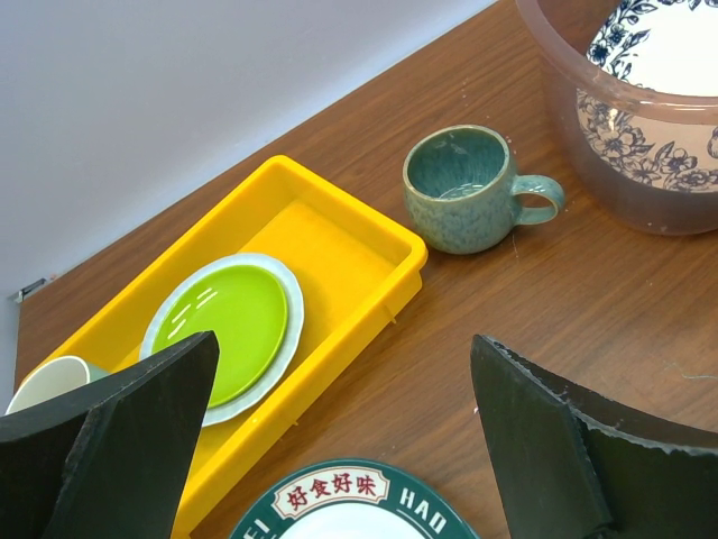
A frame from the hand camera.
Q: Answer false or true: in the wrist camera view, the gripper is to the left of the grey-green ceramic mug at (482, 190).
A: true
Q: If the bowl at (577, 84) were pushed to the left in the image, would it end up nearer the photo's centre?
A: yes
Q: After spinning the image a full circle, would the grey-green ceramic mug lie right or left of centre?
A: right
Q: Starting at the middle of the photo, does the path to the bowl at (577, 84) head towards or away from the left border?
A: away from
